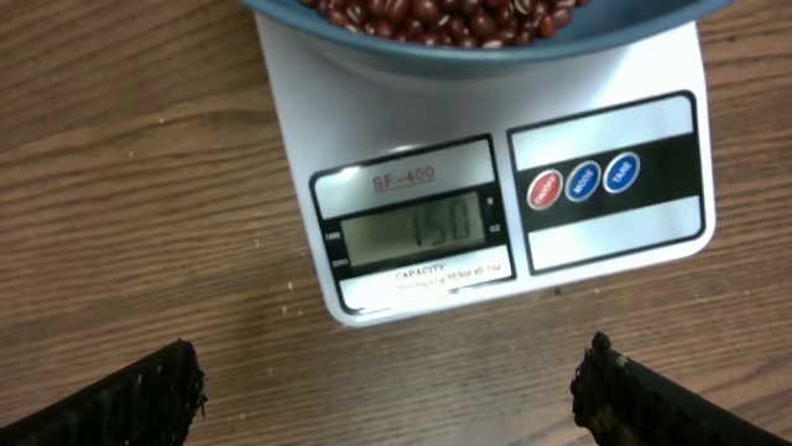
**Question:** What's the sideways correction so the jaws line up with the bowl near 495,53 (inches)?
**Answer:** 0.7 inches to the right, approximately.

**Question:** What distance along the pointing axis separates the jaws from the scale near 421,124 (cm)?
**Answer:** 7.5 centimetres.

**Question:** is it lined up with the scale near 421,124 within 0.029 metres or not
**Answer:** no

